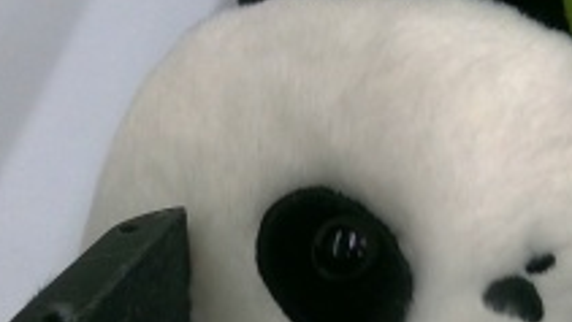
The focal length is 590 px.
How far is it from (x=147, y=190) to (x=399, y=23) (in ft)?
0.146

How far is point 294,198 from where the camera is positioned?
0.268 feet

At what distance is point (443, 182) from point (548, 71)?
0.072ft

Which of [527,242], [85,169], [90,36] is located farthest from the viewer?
[90,36]

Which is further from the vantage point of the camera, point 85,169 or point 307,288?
point 85,169

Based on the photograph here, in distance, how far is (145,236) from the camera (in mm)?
78

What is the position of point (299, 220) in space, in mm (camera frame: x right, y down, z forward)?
(2, 8, 81)

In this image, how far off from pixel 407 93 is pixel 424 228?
0.018 meters

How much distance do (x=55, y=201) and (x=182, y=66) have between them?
13.1 cm

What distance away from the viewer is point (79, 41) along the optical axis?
0.235 m

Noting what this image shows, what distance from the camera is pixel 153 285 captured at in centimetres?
7.6

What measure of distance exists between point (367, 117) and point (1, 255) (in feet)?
0.533

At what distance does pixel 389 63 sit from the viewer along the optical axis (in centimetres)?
7.9

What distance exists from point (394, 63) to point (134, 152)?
42 mm

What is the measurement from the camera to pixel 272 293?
82mm

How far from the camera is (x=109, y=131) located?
218mm

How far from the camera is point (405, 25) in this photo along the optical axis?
82 mm

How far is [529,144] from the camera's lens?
7.3 cm

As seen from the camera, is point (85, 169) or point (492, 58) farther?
point (85, 169)

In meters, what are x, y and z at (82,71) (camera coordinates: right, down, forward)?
(-0.073, -0.032, 0.229)

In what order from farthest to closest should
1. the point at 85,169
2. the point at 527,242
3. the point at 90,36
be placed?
the point at 90,36 → the point at 85,169 → the point at 527,242

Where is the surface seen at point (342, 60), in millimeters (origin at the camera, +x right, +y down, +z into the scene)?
(8, -14, 82)
